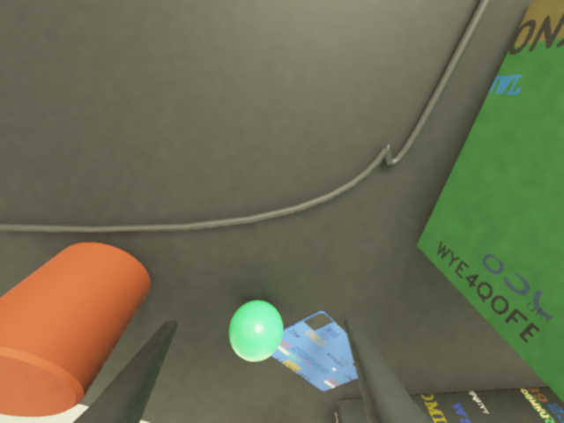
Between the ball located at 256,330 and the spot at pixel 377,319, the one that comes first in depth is the ball located at 256,330.
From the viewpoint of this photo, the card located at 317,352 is 15.8 centimeters away.
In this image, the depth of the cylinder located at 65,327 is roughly 7.7 centimeters.
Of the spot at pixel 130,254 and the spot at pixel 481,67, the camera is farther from the spot at pixel 130,254.
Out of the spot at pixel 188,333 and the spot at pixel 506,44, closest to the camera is the spot at pixel 506,44.
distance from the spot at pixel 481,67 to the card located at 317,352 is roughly 17.7 centimeters
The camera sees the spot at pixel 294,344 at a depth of 15.2 centimeters.
